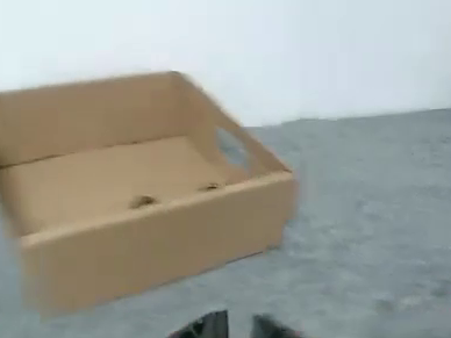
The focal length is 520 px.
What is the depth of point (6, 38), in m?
0.425
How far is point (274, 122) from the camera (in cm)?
58.0
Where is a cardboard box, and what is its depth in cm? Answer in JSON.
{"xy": [141, 245], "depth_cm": 33.2}
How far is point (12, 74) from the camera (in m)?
0.443
